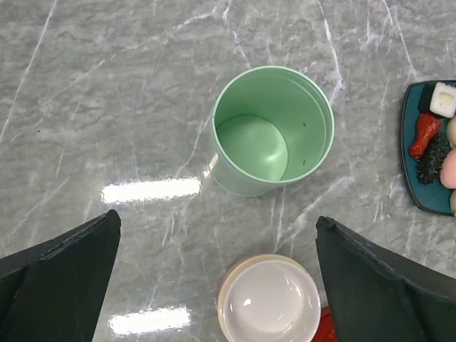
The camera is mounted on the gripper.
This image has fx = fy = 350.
- the dark teal square plate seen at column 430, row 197 sideways distance from gripper (millimetres; positive means left): -265
- the cream bowl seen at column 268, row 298 left/right of gripper: right
- end effector approach distance the dark teal square plate (millimetres): 192
- remaining stroke from the jaw tips to the cream bowl (millimetres): 75
